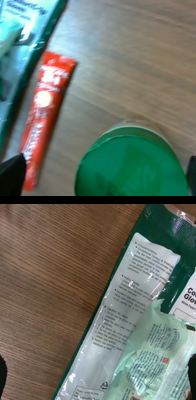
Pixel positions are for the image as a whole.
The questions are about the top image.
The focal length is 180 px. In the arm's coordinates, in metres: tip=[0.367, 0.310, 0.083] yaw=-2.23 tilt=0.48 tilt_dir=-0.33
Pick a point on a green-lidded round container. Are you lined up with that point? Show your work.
Green-lidded round container: at (131, 165)
Spot straight below the gripper: (107, 161)
Gap right in the picture ~ 0.013 m
Gap up in the picture ~ -0.002 m
Picture right, in the arm's axes = (cos(yaw), sin(yaw)) = (cos(-2.23), sin(-2.23)) = (-0.612, -0.790)
Picture up, in the arm's axes = (-sin(yaw), cos(yaw)) = (0.790, -0.612)
Move = gap right * picture right + gap up * picture up = 0.013 * (-0.612, -0.790) + (-0.002) * (0.790, -0.612) = (-0.010, -0.009) m
Goal = tip + move = (0.367, 0.310) + (-0.010, -0.009) = (0.357, 0.301) m
Length of the move = sqrt((-0.010)**2 + (-0.009)**2) = 0.013 m
Lined up (within 0.02 m)? 0.013 < 0.02, so yes
